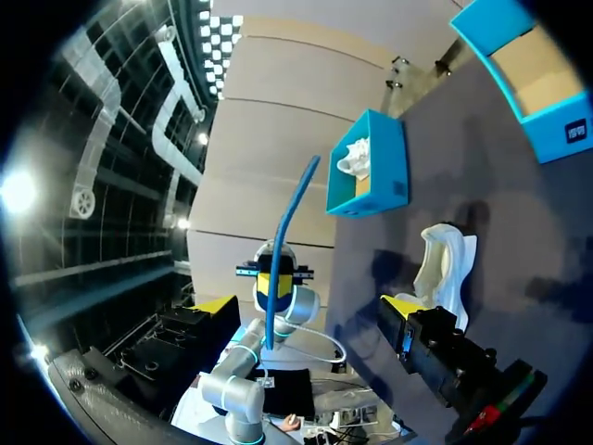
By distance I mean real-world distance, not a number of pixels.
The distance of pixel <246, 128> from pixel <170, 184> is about 4783mm.
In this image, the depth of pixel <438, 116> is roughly 389mm.
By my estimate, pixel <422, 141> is 468mm from the camera.
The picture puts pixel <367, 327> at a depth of 635mm.
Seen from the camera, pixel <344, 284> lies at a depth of 892mm.
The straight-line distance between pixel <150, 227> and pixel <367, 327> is 6207mm.
